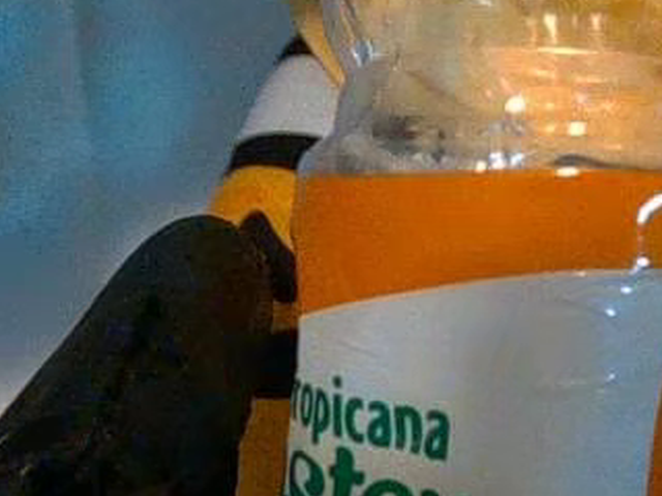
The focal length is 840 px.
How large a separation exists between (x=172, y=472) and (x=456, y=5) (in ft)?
0.16

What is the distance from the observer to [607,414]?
0.07 metres

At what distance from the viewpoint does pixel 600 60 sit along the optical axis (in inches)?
2.90

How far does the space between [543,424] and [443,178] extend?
0.071ft

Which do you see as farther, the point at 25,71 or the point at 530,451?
the point at 25,71

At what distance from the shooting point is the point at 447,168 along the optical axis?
0.07 metres

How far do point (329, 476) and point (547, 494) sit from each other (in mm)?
19

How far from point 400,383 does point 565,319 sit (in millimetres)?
15

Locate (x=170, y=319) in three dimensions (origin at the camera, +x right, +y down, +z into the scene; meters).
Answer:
(-0.014, 0.006, 0.079)

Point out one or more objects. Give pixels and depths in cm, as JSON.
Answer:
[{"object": "bottle", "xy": [592, 226], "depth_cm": 6.6}]

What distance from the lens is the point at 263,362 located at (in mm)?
90

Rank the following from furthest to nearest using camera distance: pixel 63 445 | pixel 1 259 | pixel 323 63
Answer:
pixel 1 259, pixel 323 63, pixel 63 445

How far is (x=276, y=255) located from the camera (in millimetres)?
102

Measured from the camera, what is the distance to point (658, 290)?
6.5cm

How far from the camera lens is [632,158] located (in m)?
0.07

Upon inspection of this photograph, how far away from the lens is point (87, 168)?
0.16 metres

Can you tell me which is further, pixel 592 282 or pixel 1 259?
pixel 1 259

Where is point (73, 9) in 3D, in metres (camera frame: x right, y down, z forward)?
(-0.046, -0.043, 0.159)
